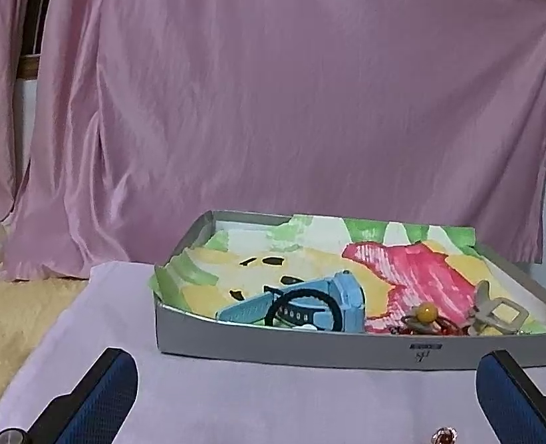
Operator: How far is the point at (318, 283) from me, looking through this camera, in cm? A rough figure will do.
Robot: approx. 32 centimeters
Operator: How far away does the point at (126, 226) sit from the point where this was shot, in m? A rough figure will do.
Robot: approx. 0.88 meters
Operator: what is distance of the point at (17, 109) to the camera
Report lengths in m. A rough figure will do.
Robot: approx. 1.17 meters
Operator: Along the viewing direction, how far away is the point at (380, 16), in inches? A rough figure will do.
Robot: approx. 40 inches
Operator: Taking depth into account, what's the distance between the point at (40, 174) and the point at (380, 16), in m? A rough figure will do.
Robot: approx. 1.03 meters
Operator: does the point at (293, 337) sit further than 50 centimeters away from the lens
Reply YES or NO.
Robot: NO
